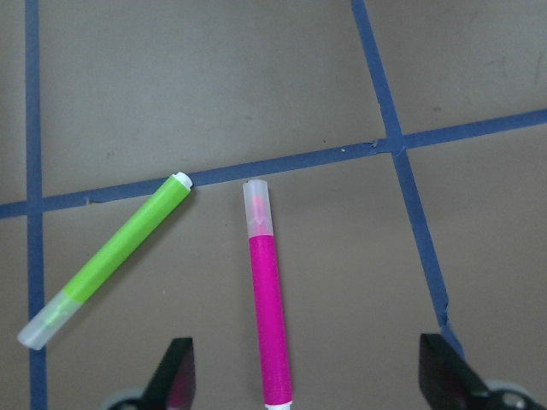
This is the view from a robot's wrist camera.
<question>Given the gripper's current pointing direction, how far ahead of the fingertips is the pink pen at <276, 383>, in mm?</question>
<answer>51</answer>
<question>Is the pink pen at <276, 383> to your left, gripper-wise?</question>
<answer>Yes.</answer>
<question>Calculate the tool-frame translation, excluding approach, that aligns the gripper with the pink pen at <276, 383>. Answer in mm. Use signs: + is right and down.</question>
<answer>-11, 46</answer>
